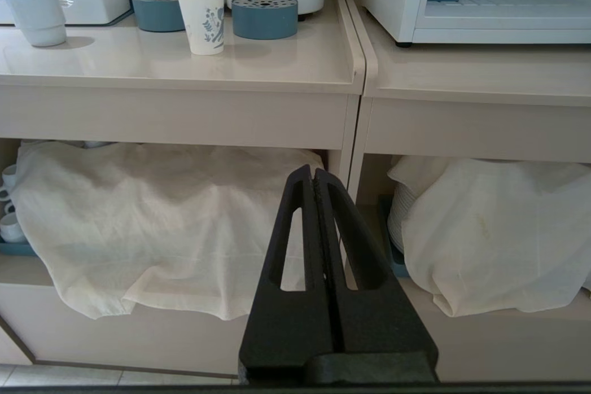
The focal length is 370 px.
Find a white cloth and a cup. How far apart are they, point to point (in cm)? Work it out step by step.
White cloth: at (146, 217), depth ~ 78.5 cm
Cup: at (35, 9), depth ~ 56.4 cm
Offset in the image plane ~ 34.6 cm
Depth offset = 78.5 - 56.4 = 22.1 cm
Straight-line distance = sqrt(offset in the image plane**2 + depth offset**2) = sqrt(34.6**2 + 22.1**2) = 41.1 cm
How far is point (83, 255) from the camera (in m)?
0.83
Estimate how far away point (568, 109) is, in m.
0.48
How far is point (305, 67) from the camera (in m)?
0.52
